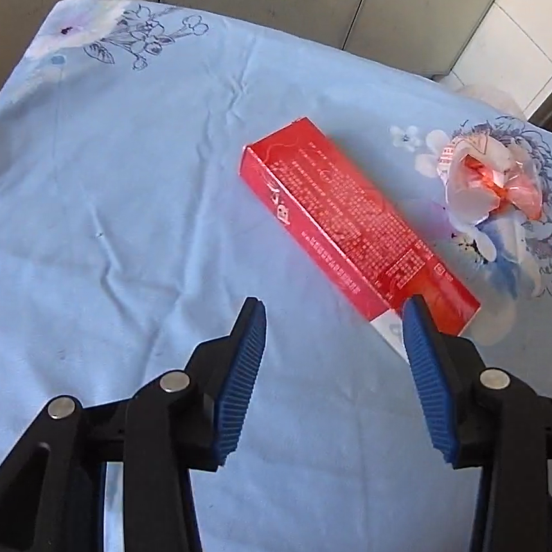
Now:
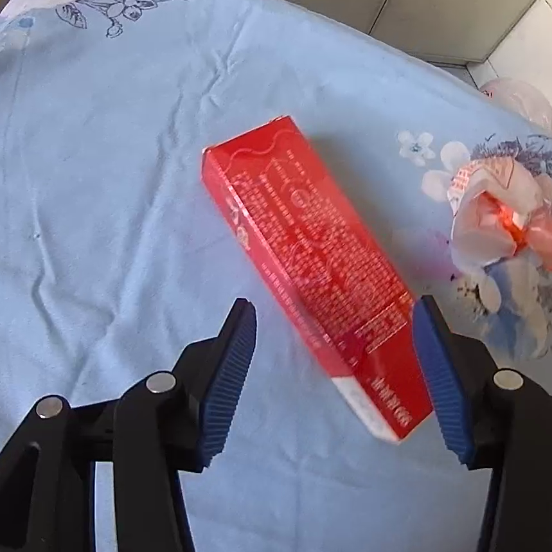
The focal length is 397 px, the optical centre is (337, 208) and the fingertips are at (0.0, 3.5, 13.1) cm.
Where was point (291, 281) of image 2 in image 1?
[330, 238]
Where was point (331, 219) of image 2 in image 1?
[353, 189]
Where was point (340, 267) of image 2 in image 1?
[366, 224]
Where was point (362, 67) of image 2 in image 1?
[355, 79]
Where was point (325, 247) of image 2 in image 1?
[352, 211]
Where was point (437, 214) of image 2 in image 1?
[432, 188]
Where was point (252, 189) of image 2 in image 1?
[288, 173]
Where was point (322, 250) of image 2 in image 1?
[350, 213]
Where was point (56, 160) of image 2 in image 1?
[108, 171]
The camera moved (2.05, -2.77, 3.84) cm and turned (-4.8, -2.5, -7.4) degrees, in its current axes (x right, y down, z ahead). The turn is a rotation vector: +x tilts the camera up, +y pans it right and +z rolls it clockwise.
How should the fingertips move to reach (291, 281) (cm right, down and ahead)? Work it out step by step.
Same point in image 1: (330, 238)
Lens distortion: small
Without the rotation = (330, 238) rotated by (4.8, 2.5, 7.4) degrees = (346, 205)
Disparity in y = 205 - 281 = -76 px
Pixels from centre = 205 - 208 = -3 px
Depth = (focal length * move down - pixels from centre * move ahead) / disparity = (397 * (-2.77) - (-3) * 3.84) / (-76) = (-1099.69 - (-11.52)) / (-76) = -1088.17 / (-76) = 14.3 cm
Right of the camera = (x - centre x) * depth / focal length = (291 - 337) * 14.3 / 397 = -1.7 cm
Down from the camera = (y - centre y) * depth / focal length = (281 - 208) * 14.3 / 397 = 2.6 cm
Offset = (right, down, depth) - fingertips = (-1.7, 2.6, 14.3) - (0.0, 3.5, 13.1) = (-1.7, -0.9, 1.2) cm
Between the fingers? maybe
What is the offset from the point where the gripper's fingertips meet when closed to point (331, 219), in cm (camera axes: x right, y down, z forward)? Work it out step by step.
Same point in image 1: (353, 189)
Lens distortion: small
Without the rotation = (353, 189) rotated by (4.8, 2.5, 7.4) degrees = (375, 159)
Disparity in y = 159 - 219 = -60 px
Pixels from centre = 159 - 208 = -49 px
Depth = (focal length * move down - pixels from centre * move ahead) / disparity = (397 * (-2.77) - (-49) * 3.84) / (-60) = (-1099.69 - (-188.16)) / (-60) = -911.53 / (-60) = 15.2 cm
Right of the camera = (x - centre x) * depth / focal length = (331 - 337) * 15.2 / 397 = -0.2 cm
Down from the camera = (y - centre y) * depth / focal length = (219 - 208) * 15.2 / 397 = 0.4 cm
Offset = (right, down, depth) - fingertips = (-0.2, 0.4, 15.2) - (0.0, 3.5, 13.1) = (-0.2, -3.1, 2.1) cm
Between the fingers? no
